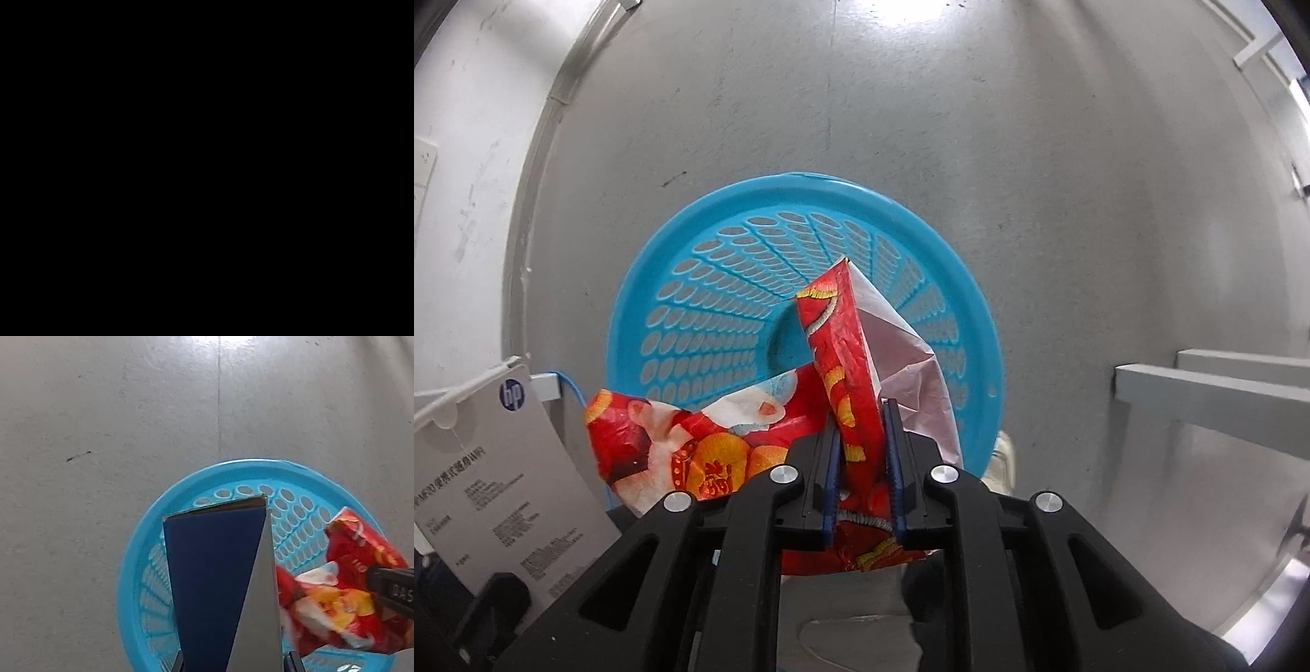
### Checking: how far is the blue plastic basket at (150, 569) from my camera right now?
0.306 metres or so.

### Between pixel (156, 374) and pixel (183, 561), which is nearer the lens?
Pixel (183, 561), I think.

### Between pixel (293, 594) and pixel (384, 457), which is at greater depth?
Pixel (384, 457) is further away.

